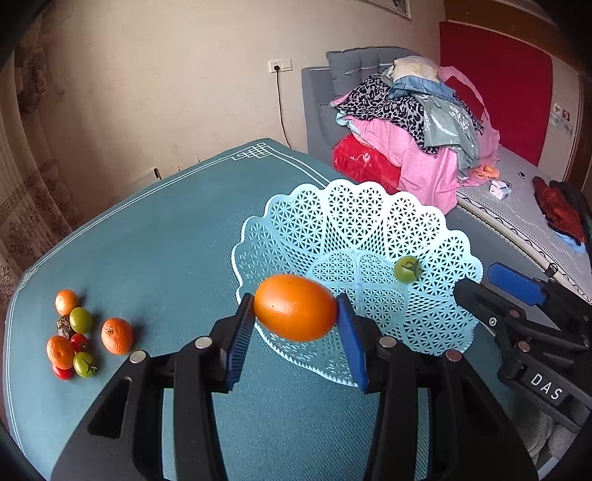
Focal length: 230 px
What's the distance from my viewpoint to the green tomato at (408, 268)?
Its depth is about 19.5 cm.
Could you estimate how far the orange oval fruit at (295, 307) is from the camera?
It's roughly 10.2 cm from the lens.
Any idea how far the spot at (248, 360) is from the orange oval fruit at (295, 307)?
That's roughly 10.6 cm.
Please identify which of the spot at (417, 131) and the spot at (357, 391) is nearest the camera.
That's the spot at (357, 391).
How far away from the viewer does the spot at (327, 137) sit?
147.3 cm from the camera.
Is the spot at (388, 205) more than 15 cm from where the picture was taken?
yes
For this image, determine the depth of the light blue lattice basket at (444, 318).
Around 15.0 cm.
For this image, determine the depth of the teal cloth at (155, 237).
About 29.2 cm.
